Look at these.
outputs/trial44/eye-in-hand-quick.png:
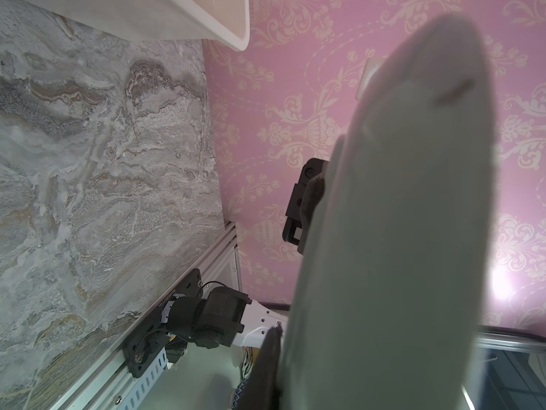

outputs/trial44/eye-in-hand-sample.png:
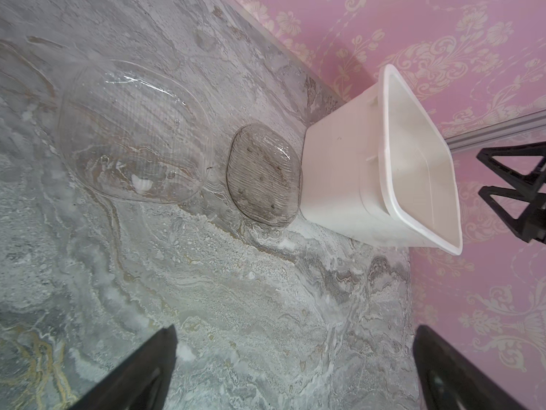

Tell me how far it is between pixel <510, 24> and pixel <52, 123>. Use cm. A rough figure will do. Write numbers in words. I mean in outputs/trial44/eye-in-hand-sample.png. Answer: sixty-nine centimetres
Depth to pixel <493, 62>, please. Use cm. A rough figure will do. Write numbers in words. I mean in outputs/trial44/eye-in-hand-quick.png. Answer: forty-eight centimetres
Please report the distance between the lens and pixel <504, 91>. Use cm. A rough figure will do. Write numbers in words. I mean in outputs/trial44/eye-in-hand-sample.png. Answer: fifty-three centimetres
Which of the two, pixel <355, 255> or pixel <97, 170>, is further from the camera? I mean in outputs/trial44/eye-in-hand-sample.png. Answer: pixel <355, 255>
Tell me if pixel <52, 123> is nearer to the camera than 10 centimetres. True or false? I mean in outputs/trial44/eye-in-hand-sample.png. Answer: false
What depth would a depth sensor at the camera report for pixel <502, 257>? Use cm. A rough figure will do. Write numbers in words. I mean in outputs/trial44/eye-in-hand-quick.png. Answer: sixty centimetres
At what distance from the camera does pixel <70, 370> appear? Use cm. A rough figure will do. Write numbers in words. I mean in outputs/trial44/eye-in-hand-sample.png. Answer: twenty-three centimetres
